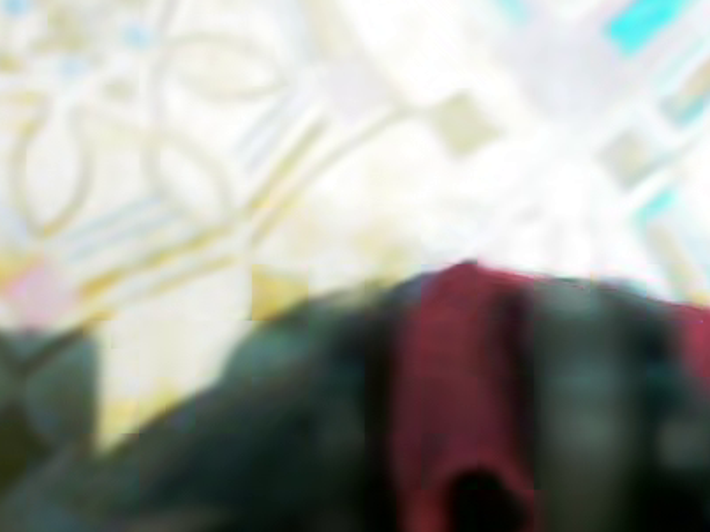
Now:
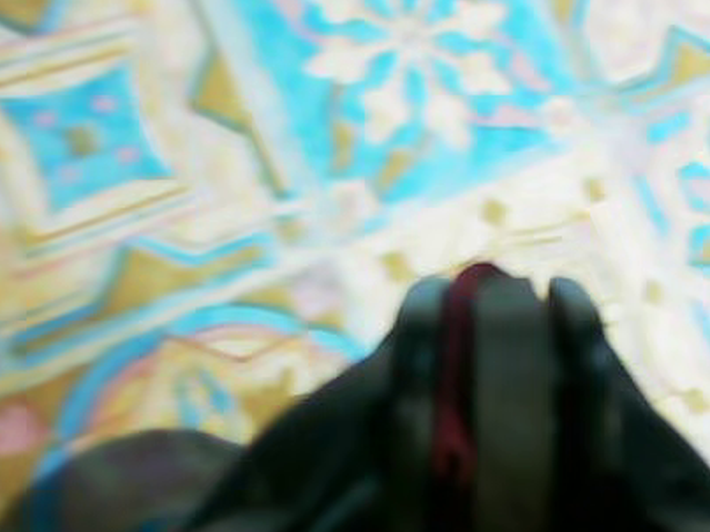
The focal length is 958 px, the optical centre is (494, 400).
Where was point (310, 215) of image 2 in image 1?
out of view
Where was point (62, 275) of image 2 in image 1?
out of view
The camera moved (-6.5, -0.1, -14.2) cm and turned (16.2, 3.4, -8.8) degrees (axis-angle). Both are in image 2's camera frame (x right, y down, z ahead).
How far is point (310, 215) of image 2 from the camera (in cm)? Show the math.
Match in image 1: out of view, so can't triangulate
Depth ≈ 23.2 cm
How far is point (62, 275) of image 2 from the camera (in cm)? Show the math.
Match in image 1: out of view, so can't triangulate
Depth ≈ 20.5 cm
